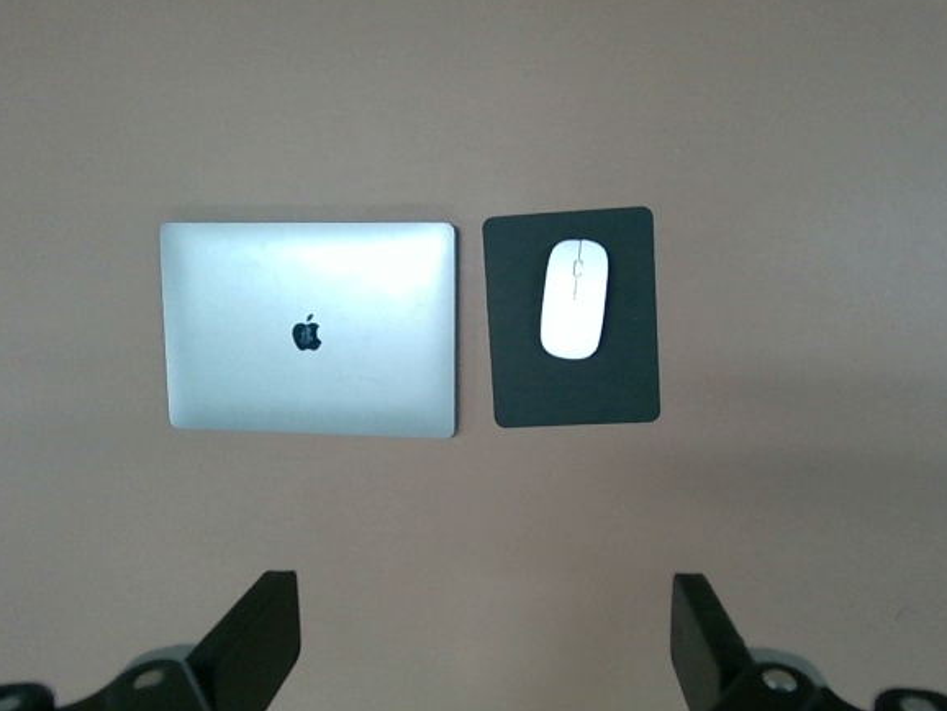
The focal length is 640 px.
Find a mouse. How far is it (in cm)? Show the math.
Pixel: (579, 267)
Endpoints: (567, 359), (581, 240)
Apparent size = √((581 - 567)² + (359 - 240)²) = 120 px
Actual size ≈ 11.3 cm
Depth = focal length · actual size / apparent size = 640 · 11.3 / 120 = 60.3 cm
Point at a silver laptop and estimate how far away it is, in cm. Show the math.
Pixel: (310, 326)
Endpoints: (166, 330), (454, 330)
Apparent size = 454 - 166 = 288 px
Actual size ≈ 30.2 cm
Depth = focal length · actual size / apparent size = 640 · 30.2 / 288 = 67.1 cm
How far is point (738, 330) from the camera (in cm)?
61.0
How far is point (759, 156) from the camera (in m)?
0.590
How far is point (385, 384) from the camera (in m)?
0.637
